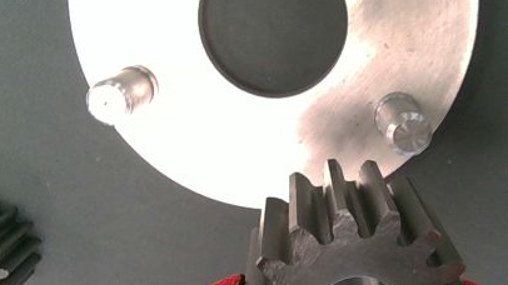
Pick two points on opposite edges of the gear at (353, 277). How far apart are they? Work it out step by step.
Physical size: about 3.8 cm
Endpoints: (248, 277), (459, 277)
Size in the image = 459 - 248 = 211 px
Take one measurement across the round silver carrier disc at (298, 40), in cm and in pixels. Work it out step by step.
Physical size: about 13.2 cm
Endpoints: (75, 40), (473, 40)
Size in the image = 473 - 75 = 398 px
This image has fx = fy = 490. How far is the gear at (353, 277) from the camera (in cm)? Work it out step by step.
Distance from the camera = focal length * physical size / size in the image = 490 * 3.8 / 211 = 8.8 cm
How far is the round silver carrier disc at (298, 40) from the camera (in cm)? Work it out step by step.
Distance from the camera = focal length * physical size / size in the image = 490 * 13.2 / 398 = 16.3 cm
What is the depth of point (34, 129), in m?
0.178
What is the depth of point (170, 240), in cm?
19.5
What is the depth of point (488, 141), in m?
0.180
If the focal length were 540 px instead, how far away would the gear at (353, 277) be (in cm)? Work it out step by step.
Distance from the camera = focal length * physical size / size in the image = 540 * 3.8 / 211 = 9.7 cm
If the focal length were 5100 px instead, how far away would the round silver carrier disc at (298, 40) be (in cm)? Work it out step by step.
Distance from the camera = focal length * physical size / size in the image = 5100 * 13.2 / 398 = 169.1 cm
